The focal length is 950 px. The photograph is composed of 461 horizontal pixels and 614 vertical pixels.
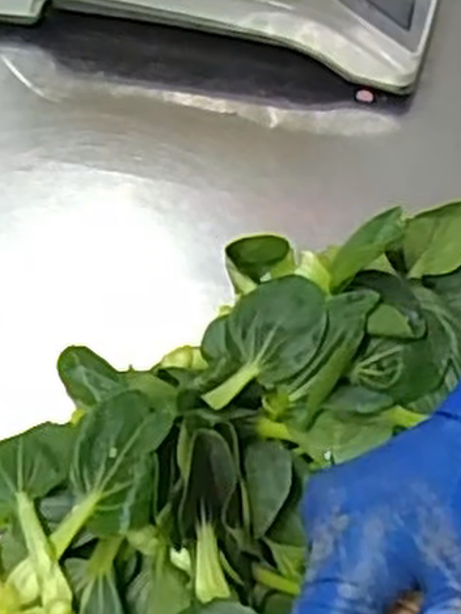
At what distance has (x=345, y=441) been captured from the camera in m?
0.41

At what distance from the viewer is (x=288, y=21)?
54.1 centimetres

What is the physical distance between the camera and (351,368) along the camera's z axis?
0.42m

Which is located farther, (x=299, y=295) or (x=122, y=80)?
(x=122, y=80)

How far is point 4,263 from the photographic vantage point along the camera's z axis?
0.52 metres

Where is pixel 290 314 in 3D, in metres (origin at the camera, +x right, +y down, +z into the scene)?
(0.027, 0.003, 0.440)

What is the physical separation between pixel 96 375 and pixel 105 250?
0.08m

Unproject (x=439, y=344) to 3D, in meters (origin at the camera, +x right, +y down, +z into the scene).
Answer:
(0.090, 0.016, 0.412)

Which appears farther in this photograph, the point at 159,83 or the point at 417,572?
the point at 159,83

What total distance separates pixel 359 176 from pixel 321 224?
0.148 ft

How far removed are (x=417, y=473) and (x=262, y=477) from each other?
0.346 ft

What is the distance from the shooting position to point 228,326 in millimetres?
449

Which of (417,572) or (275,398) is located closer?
(417,572)

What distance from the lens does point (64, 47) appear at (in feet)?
1.98

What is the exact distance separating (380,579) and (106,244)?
0.28 m

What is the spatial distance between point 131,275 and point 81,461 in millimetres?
125

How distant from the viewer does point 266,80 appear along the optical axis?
58.5 centimetres

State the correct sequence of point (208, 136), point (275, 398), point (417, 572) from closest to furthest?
point (417, 572), point (275, 398), point (208, 136)

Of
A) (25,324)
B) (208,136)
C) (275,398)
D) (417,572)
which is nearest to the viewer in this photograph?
(417,572)

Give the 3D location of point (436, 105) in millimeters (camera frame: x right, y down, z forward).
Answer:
(127, -124, 573)

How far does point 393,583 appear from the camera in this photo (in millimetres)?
295

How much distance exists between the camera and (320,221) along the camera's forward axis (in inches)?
21.23

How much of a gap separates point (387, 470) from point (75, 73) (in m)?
0.39
